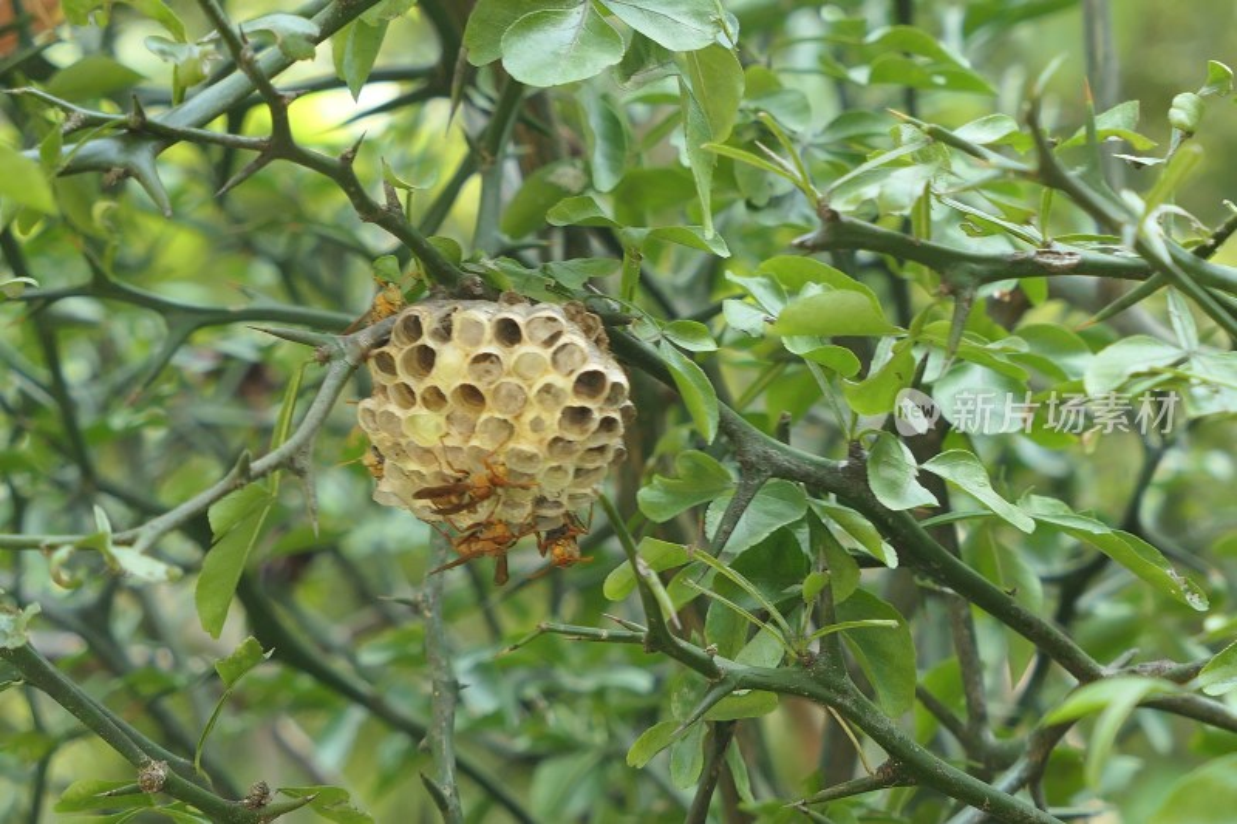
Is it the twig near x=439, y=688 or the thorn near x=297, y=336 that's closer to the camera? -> thorn
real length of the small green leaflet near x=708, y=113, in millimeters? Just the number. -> 35
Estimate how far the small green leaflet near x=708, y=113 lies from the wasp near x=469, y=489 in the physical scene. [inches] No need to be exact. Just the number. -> 3
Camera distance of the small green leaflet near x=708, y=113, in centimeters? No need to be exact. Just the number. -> 38
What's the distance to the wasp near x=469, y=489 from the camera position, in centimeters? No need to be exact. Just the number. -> 38
